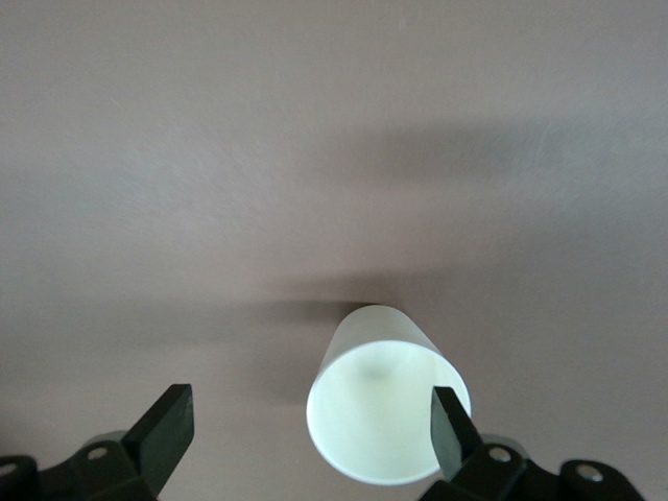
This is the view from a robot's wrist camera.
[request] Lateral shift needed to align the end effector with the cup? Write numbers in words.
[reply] right: four centimetres
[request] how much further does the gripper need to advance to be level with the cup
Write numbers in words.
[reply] ten centimetres
